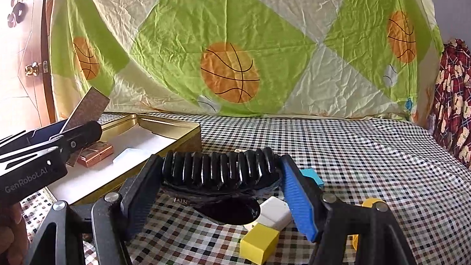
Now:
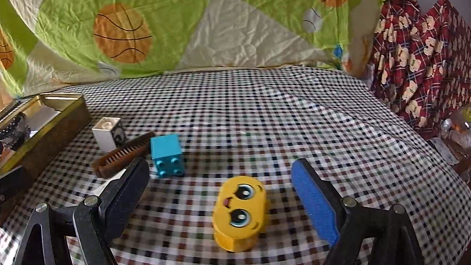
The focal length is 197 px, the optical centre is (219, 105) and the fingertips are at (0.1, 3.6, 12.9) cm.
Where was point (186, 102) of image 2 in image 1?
[296, 144]
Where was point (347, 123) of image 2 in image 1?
[421, 165]
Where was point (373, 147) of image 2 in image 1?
[441, 182]
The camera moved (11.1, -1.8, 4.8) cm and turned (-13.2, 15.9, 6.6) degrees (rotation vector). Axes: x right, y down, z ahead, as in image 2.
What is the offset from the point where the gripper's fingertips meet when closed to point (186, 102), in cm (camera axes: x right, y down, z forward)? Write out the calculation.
In image 1: (296, 144)
Lens distortion: too large to triangulate
Estimated depth ≈ 36.4 cm
Right of the camera = (x - centre x) × depth / focal length = (186 - 219) × 36.4 / 197 = -6.1 cm
Down from the camera = (y - centre y) × depth / focal length = (102 - 105) × 36.4 / 197 = -0.6 cm
From the fingertips = (right, down, depth) - fingertips = (-6.1, -0.6, 36.4) - (0.1, 3.6, 12.9) = (-6.2, -4.2, 23.5) cm
If I closed now, would that point be between the fingertips? no
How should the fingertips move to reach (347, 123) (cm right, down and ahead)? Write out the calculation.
In image 1: (421, 165)
Lens distortion: too large to triangulate
Estimated depth ≈ 27.6 cm
Right of the camera ≈ 21.1 cm
Down from the camera ≈ 3.0 cm
From the fingertips = (right, down, depth) - fingertips = (21.1, 3.0, 27.6) - (0.1, 3.6, 12.9) = (21.0, -0.6, 14.7) cm
If I closed now, would that point be between the fingertips? no
